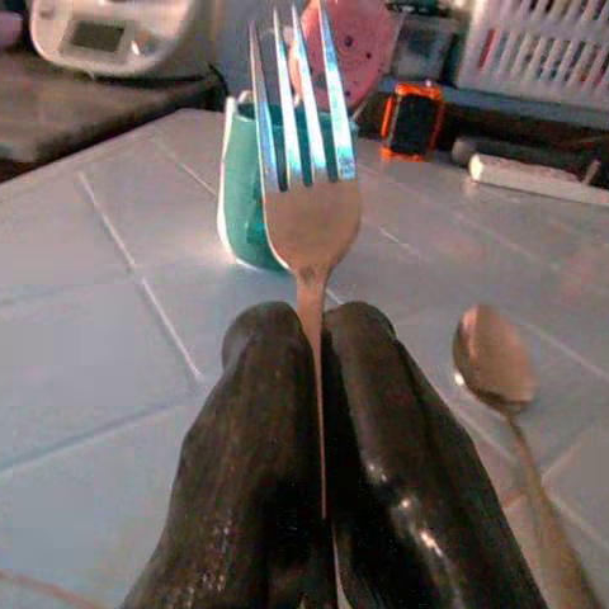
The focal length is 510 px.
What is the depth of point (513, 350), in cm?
24.7
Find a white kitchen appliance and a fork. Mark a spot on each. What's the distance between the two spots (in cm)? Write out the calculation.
White kitchen appliance: pixel (124, 38), depth ≈ 80.8 cm
Fork: pixel (311, 218), depth ≈ 11.7 cm
Difference in the image plane ≈ 45.4 cm
Depth difference = 80.8 − 11.7 = 69.1 cm
Straight-line distance = √(difference in the image plane² + depth difference²) = √(45.4² + 69.1²) = 82.7 cm
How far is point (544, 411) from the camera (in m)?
0.227
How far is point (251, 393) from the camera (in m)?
0.067
